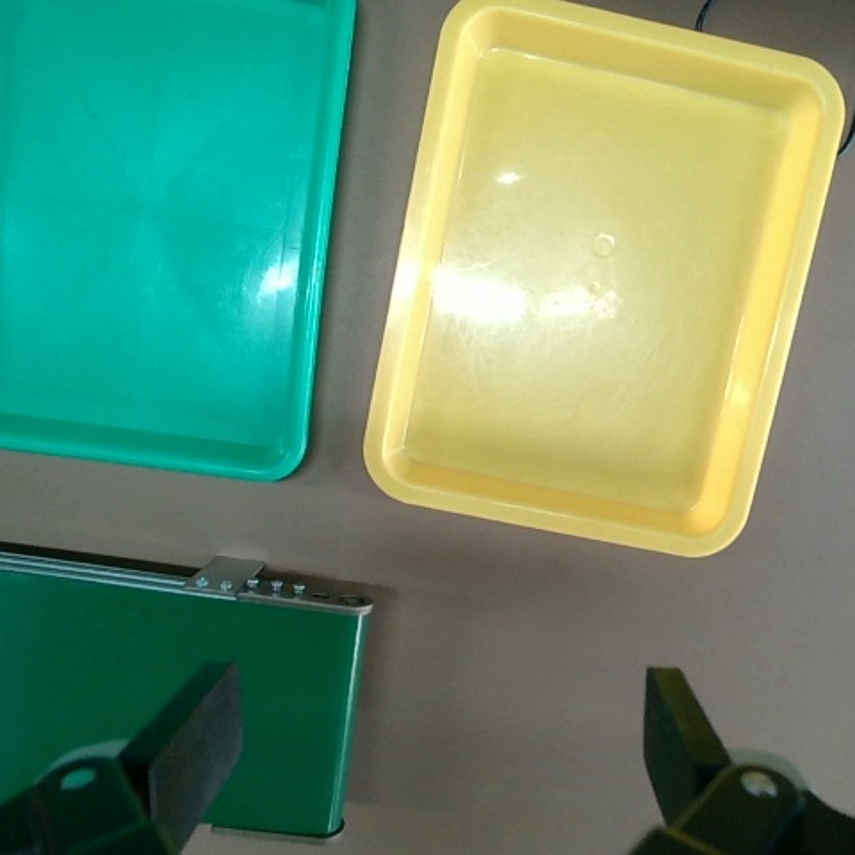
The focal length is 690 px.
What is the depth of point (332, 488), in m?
0.486
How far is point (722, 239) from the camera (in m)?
0.475
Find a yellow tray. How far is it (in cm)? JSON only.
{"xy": [622, 173], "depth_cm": 46.8}
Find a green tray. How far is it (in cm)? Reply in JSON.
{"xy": [136, 152], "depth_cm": 45.6}
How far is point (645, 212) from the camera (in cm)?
47.1
